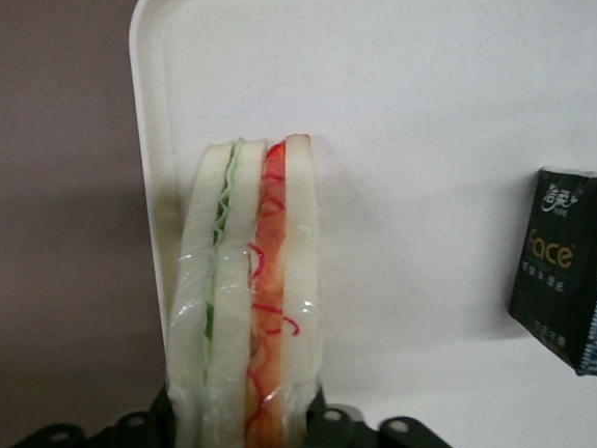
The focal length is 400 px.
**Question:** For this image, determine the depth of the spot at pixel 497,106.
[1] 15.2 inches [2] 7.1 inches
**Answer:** [2]

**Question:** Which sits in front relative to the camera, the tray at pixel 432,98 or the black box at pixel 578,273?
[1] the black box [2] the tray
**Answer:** [1]

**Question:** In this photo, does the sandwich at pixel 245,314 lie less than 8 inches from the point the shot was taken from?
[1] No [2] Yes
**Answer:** [2]

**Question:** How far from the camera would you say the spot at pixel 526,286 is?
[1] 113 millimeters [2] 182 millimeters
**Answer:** [2]

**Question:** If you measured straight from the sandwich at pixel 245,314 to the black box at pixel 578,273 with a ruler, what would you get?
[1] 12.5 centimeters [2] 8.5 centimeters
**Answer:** [1]

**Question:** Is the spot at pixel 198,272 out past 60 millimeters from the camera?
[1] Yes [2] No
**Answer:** [1]

